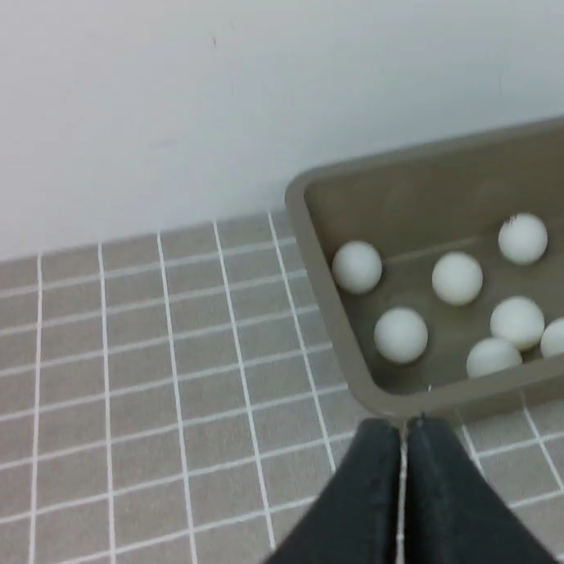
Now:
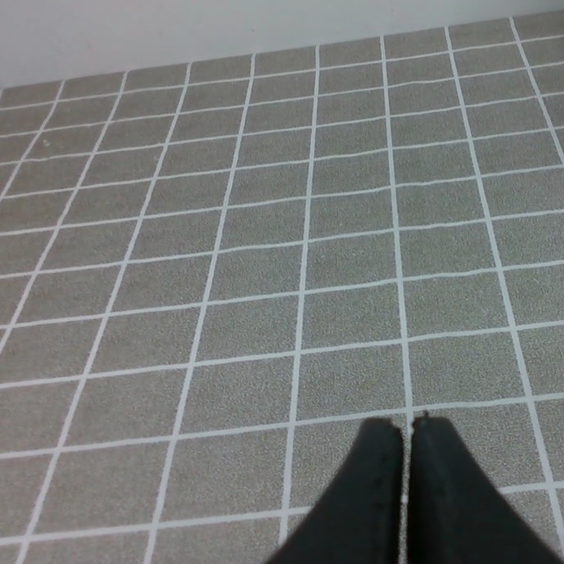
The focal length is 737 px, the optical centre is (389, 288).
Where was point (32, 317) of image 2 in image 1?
out of view
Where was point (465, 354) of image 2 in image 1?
out of view
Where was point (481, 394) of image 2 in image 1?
out of view
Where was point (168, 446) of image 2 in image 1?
out of view
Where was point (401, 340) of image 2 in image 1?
out of view
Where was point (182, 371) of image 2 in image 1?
out of view
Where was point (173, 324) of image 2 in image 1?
out of view
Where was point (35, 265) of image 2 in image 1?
out of view
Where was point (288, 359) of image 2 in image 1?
out of view
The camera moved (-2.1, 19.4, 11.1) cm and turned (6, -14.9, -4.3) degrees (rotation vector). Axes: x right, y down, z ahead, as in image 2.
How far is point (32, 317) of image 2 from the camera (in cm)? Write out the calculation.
Same point in image 1: out of view, so can't triangulate
Depth by eye ≈ 36.0 cm
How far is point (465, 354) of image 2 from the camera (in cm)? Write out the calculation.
Same point in image 1: out of view, so can't triangulate
Depth by eye ≈ 31.4 cm
